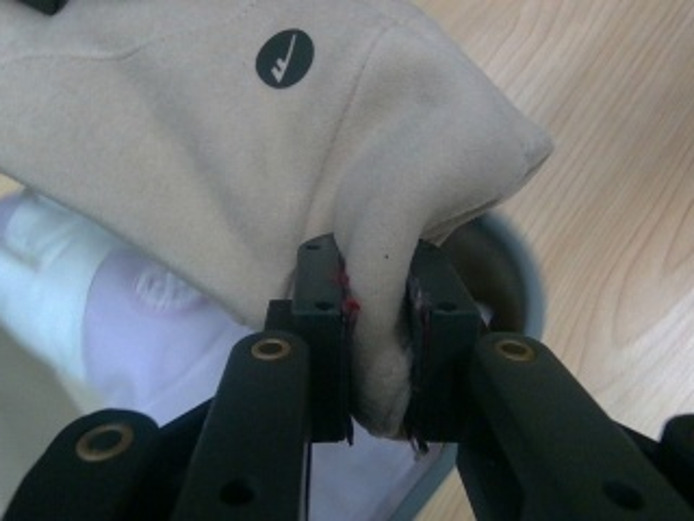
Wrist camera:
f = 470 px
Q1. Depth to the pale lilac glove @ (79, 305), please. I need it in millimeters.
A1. Approximately 179 mm.

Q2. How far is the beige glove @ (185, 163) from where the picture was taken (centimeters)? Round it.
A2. Approximately 12 cm.

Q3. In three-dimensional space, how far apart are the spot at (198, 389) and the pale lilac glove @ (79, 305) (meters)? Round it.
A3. Approximately 0.07 m.

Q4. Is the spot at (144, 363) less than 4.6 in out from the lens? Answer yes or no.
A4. No.

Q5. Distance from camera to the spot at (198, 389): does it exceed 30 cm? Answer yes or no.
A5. No.

